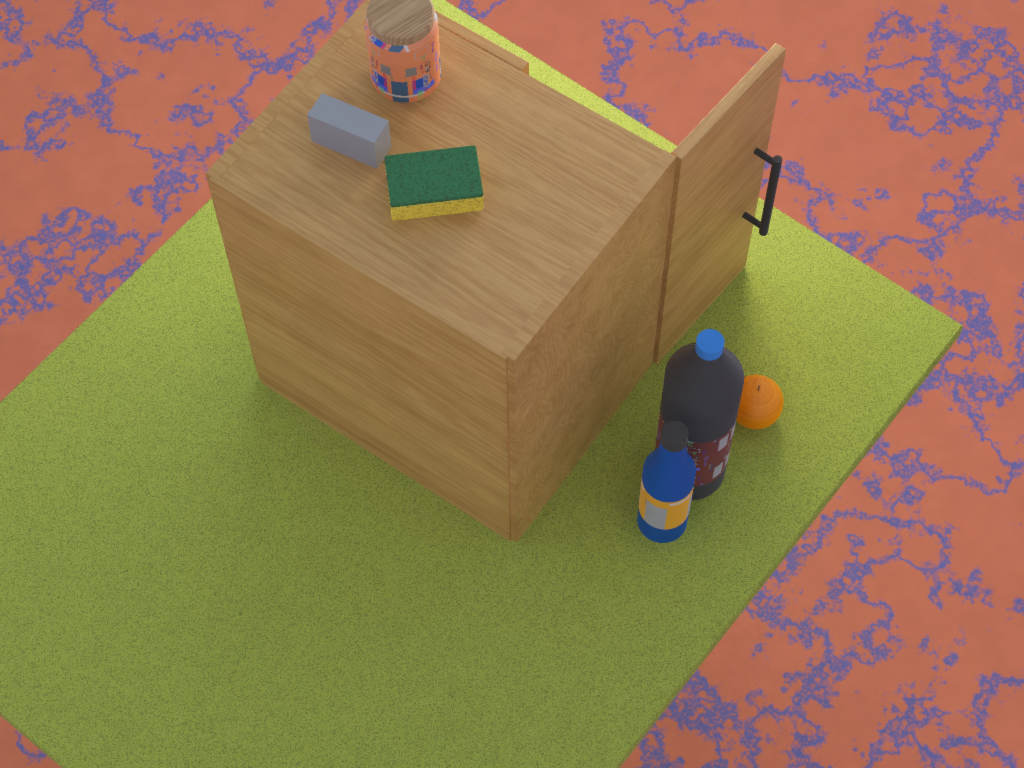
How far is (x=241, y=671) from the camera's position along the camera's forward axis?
2.219 meters

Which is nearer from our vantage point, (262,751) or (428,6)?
(428,6)

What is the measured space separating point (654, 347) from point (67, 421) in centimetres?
72.9

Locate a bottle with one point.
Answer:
(667,486)

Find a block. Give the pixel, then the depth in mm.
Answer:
(349, 130), 1974 mm

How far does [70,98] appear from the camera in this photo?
11.811 feet

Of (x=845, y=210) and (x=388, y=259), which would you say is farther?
(x=845, y=210)

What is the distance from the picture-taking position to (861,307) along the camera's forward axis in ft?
8.012

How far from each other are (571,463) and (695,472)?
0.195 m

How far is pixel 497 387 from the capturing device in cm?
196.4

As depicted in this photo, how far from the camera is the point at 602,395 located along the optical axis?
227.5 cm

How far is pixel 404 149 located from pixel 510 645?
0.599 metres

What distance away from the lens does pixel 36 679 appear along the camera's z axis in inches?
87.25

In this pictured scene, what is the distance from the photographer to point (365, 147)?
1.983m

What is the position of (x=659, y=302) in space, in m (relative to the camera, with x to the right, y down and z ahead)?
(0.174, -0.096, 2.277)

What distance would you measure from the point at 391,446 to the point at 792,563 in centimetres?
106.8

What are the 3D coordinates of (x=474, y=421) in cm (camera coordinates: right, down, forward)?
(-4.0, 4.0, 207.2)

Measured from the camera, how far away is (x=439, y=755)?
2.170 m
